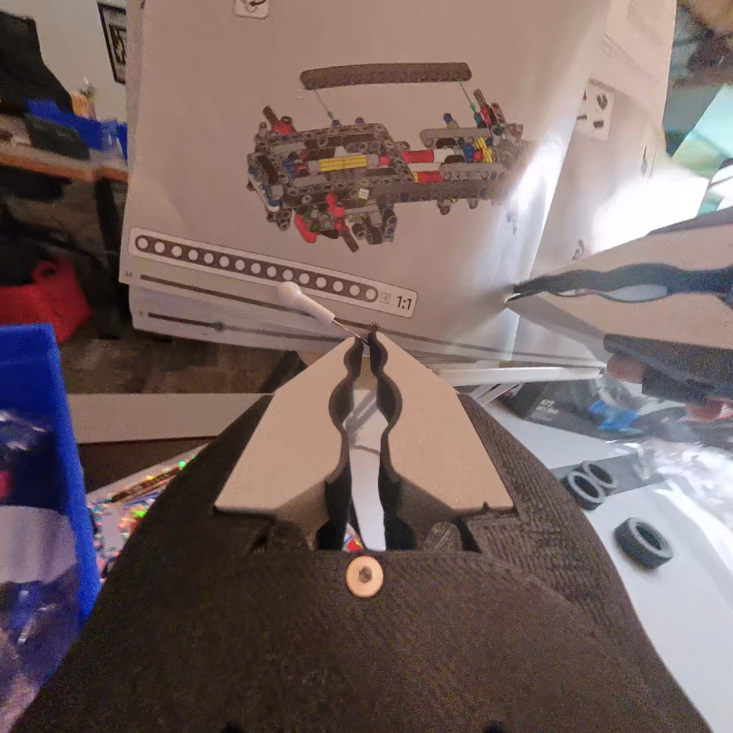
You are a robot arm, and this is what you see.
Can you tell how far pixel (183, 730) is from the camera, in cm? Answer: 3.6 centimetres
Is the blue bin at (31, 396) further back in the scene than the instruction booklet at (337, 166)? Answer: yes
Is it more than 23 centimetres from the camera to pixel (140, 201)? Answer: no
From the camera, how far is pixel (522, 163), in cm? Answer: 17.1 centimetres
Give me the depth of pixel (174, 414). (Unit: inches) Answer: 12.3 inches
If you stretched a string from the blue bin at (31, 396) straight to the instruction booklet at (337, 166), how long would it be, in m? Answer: 0.272 metres
